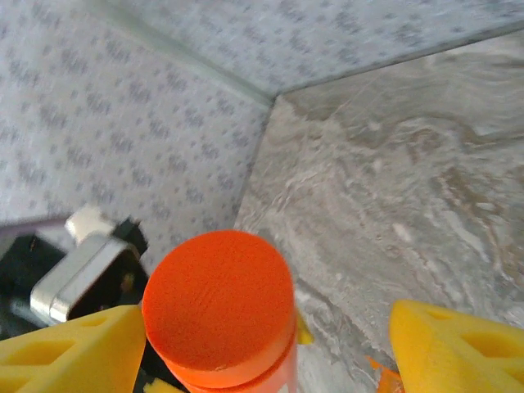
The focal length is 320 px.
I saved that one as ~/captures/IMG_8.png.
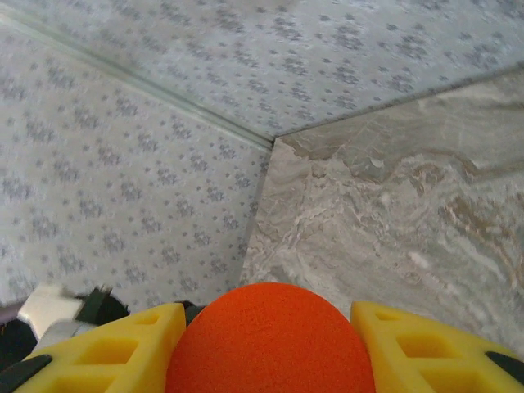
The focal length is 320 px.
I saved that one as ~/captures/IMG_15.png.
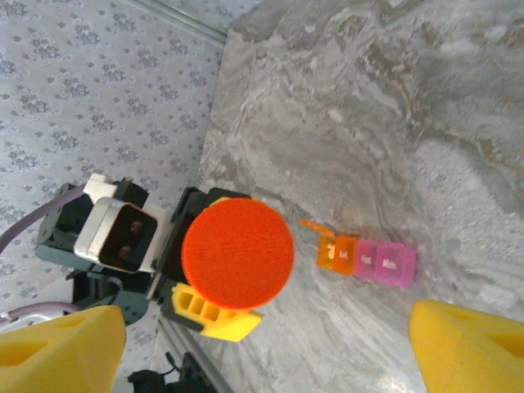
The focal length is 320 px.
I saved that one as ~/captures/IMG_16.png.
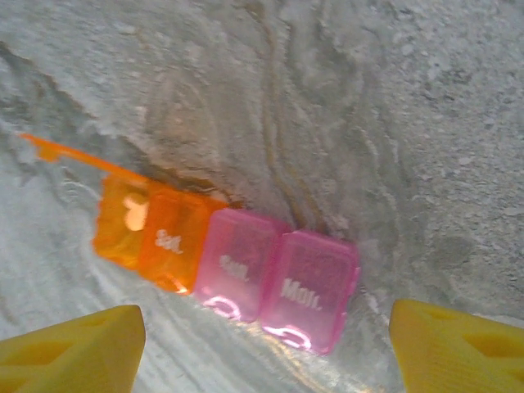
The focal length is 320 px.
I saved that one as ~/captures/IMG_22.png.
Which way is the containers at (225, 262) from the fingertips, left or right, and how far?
From here, 1.5 centimeters to the left.
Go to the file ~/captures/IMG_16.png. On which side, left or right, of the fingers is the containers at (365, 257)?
Easy: right.
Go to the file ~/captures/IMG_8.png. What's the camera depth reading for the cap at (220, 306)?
Maybe 10.1 centimeters.
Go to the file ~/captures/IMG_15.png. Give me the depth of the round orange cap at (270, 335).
That's 7.6 centimeters.
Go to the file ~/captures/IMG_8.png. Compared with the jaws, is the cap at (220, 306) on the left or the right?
Left, judging by the image.
